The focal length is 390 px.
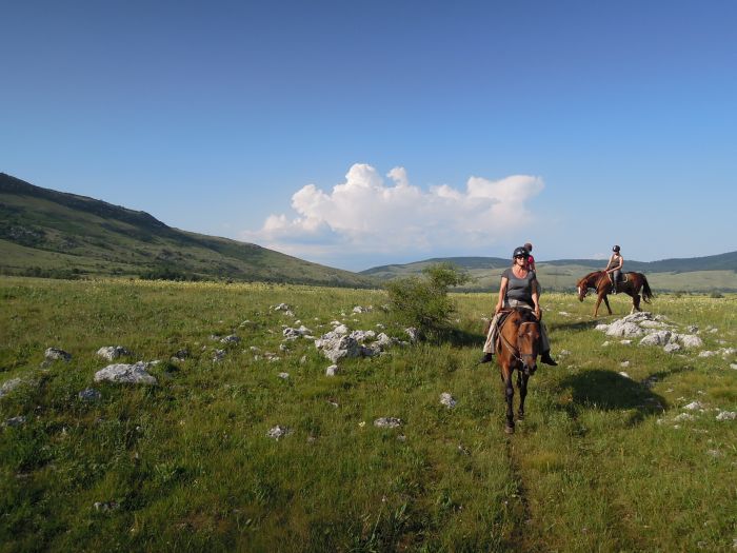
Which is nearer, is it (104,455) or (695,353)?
(104,455)

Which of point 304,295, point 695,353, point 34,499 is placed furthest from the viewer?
point 304,295

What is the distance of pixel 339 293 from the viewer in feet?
122

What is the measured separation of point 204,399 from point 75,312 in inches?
559

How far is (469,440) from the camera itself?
944cm

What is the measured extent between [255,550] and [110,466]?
3.77 metres

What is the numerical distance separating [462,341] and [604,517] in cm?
1123

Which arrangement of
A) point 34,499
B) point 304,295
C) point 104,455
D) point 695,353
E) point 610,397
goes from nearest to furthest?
point 34,499
point 104,455
point 610,397
point 695,353
point 304,295

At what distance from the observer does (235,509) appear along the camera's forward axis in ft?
21.6

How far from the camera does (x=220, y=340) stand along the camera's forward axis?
50.8 ft

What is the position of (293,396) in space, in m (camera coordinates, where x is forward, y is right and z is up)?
(11.09, -2.16, -3.44)

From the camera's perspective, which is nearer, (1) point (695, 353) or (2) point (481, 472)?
(2) point (481, 472)

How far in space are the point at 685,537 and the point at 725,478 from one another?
2.27 meters

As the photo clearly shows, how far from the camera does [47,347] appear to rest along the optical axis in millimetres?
13312

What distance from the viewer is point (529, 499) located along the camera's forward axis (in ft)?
24.4

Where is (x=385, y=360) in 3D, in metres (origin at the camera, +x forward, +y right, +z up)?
(14.16, 0.64, -3.09)

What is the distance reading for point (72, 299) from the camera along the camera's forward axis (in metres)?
23.4

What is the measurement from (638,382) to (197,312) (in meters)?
21.0

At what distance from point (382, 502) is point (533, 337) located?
592 cm

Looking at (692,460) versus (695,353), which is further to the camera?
(695,353)

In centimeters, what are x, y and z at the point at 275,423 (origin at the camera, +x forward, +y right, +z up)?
(947, -228, -361)

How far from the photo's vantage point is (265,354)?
566 inches

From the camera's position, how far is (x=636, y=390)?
1208cm
